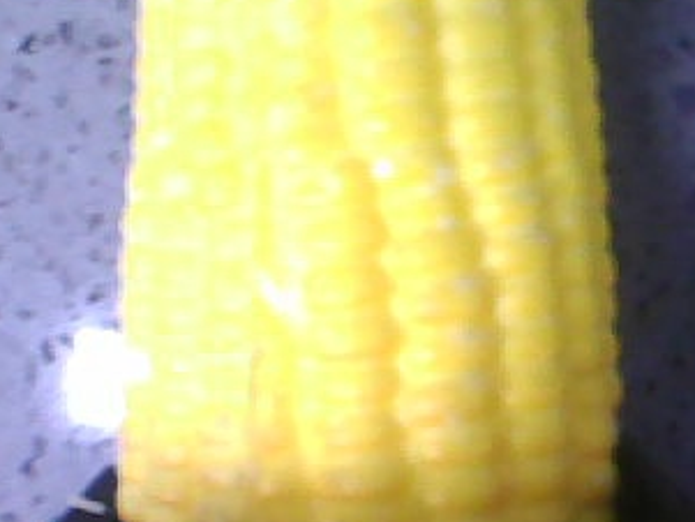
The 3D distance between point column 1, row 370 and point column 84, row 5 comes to 5 centimetres.
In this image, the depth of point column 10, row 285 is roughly 16 centimetres.
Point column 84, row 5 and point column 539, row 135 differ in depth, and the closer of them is point column 539, row 135.
